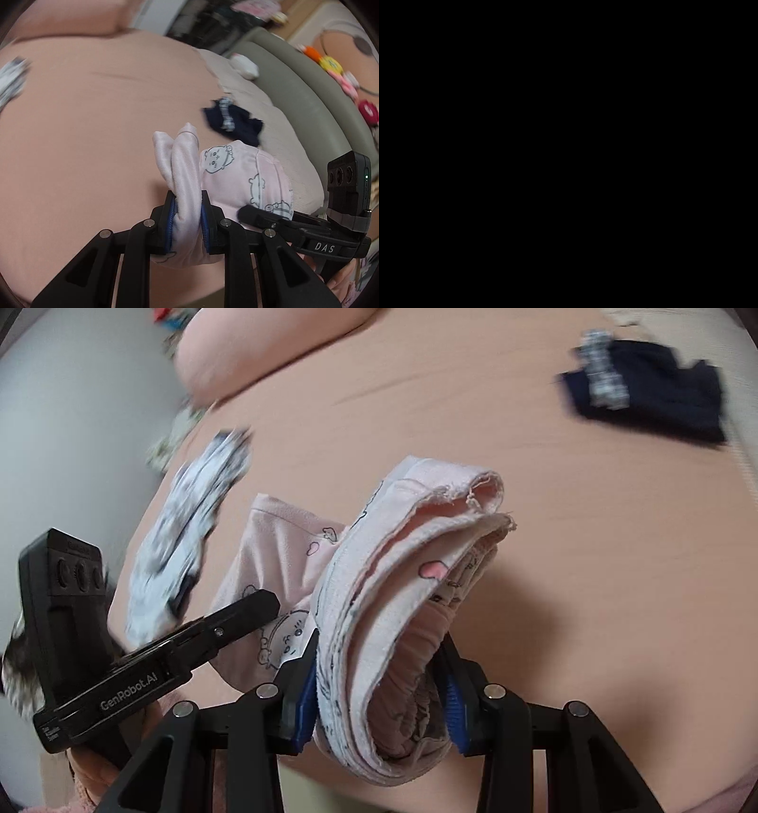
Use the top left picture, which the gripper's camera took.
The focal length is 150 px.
[request] Determine the distance from pixel (132, 114) to the bed at (94, 118).
(A) 586 millimetres
(B) 83 millimetres
(C) 160 millimetres
(D) 306 millimetres
[reply] (B) 83 millimetres
[request] Determine the distance from pixel (300, 139) to pixel (124, 182).
(A) 903 millimetres
(B) 289 millimetres
(C) 511 millimetres
[reply] (A) 903 millimetres
[request] Determine the distance from pixel (189, 229) to pixel (282, 88).
(A) 503 millimetres
(B) 729 millimetres
(C) 1536 millimetres
(D) 1059 millimetres
[reply] (D) 1059 millimetres
[request] Determine the distance from pixel (235, 74) to pixel (198, 254).
(A) 6639 millimetres
(B) 1927 millimetres
(C) 1038 millimetres
(D) 3577 millimetres
[reply] (C) 1038 millimetres
[request] Estimate the distance from the camera to the bed at (94, 118).
(A) 116 millimetres
(B) 240 millimetres
[reply] (B) 240 millimetres
[request] between pixel (124, 182) and pixel (282, 88) which is further from camera
(A) pixel (282, 88)
(B) pixel (124, 182)
[reply] (A) pixel (282, 88)
[request] How much further from the lens than pixel (198, 254) is pixel (300, 139)?
(A) 566 millimetres
(B) 854 millimetres
[reply] (A) 566 millimetres
[request] Which is further into the scene, pixel (132, 114) or pixel (235, 74)?
(A) pixel (132, 114)
(B) pixel (235, 74)
[reply] (B) pixel (235, 74)
